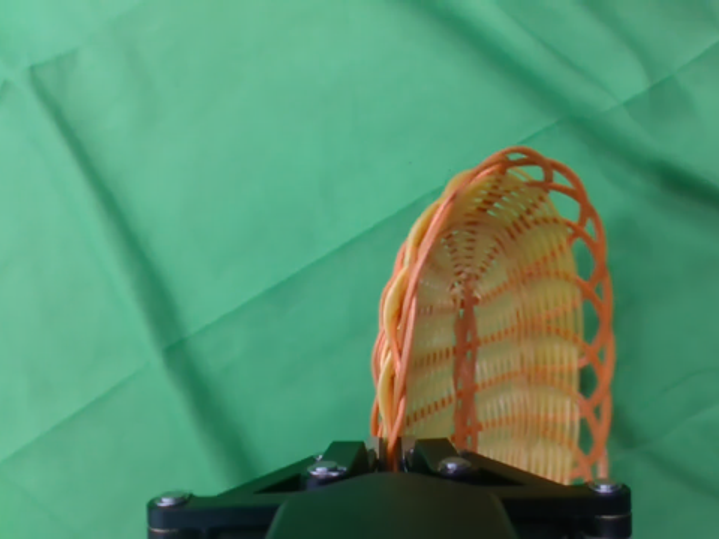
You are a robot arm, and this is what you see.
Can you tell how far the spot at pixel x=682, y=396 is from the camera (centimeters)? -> Around 36.1 cm.
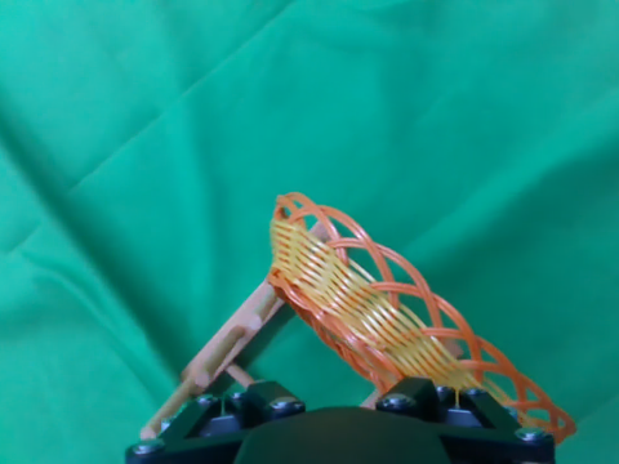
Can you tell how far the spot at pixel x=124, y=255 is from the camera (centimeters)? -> Around 44.2 cm.
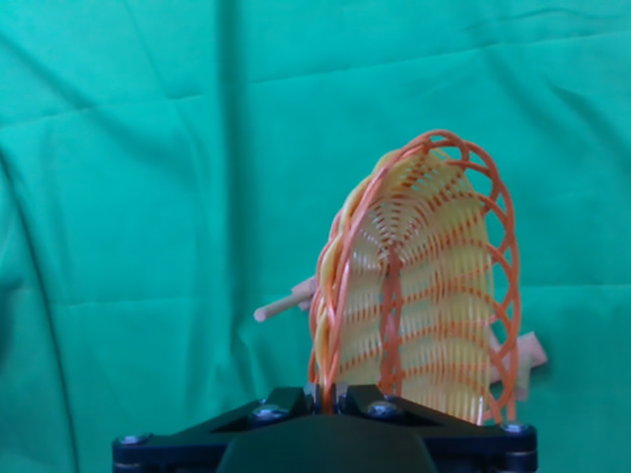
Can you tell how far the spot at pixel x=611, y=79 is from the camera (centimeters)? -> Around 40.8 cm.
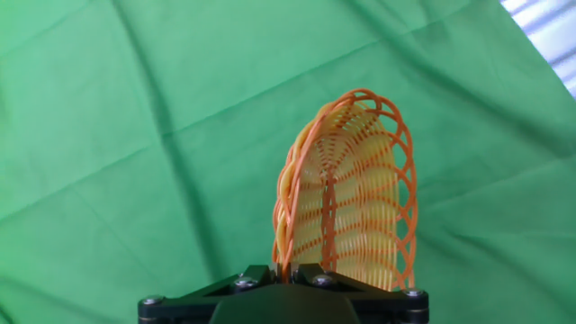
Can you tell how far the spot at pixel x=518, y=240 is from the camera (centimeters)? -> Around 40.8 cm.
